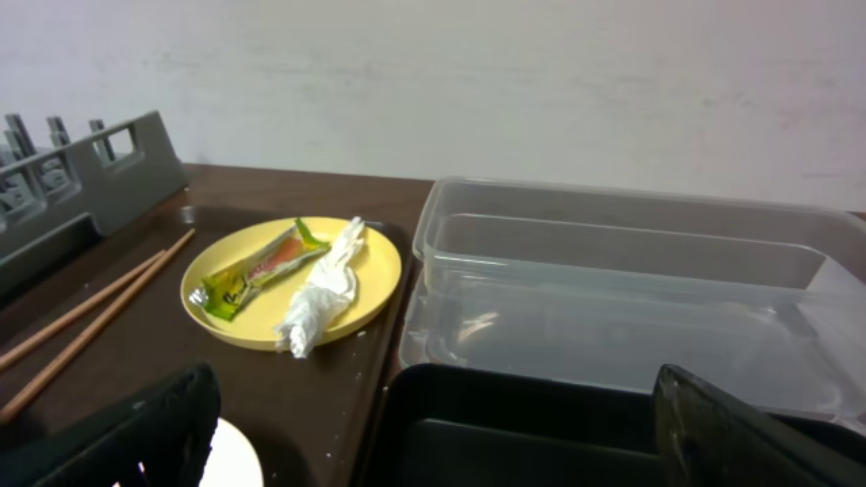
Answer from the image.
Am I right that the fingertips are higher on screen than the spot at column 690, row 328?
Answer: No.
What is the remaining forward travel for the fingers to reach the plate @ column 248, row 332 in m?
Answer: Estimated 0.207 m.
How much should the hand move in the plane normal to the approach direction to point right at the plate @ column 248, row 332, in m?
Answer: The gripper should go 0.142 m to the left and 0.134 m down.
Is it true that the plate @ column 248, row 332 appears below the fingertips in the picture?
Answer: No.
